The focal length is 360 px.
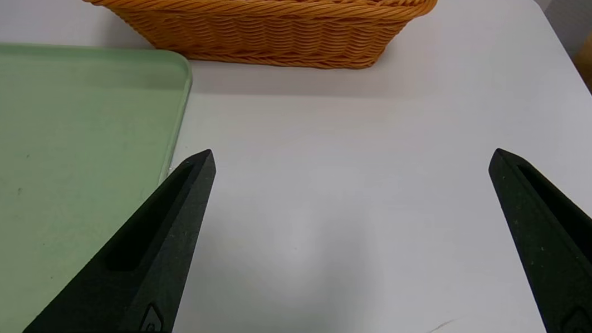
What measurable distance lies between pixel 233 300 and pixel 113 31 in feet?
1.075

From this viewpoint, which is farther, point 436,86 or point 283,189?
point 436,86

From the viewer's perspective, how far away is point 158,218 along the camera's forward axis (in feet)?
0.311

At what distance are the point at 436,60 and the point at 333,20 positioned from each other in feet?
0.506

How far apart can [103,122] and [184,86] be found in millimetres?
77

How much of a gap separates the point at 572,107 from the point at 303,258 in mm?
320

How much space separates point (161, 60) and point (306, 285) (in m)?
0.262

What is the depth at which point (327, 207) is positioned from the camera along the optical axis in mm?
278

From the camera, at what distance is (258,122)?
33.1 centimetres

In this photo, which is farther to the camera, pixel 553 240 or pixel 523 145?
pixel 523 145

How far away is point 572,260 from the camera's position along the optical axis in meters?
0.076

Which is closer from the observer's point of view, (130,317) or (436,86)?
(130,317)

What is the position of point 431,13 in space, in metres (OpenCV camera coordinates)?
(0.168, -0.191, 0.445)

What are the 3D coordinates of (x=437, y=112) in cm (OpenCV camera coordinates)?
(13.7, -5.3, 34.5)

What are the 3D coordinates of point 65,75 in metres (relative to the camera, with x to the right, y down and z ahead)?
(-0.218, -0.086, 0.360)

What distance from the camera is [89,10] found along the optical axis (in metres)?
0.429

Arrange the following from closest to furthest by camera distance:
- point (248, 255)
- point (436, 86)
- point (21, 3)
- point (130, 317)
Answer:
point (130, 317) < point (248, 255) < point (436, 86) < point (21, 3)

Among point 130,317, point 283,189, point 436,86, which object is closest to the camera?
point 130,317

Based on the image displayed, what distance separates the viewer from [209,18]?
0.311m

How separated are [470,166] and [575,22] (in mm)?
1425

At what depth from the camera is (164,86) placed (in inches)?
13.93

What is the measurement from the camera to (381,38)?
0.329 metres

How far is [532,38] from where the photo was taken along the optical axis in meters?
0.419
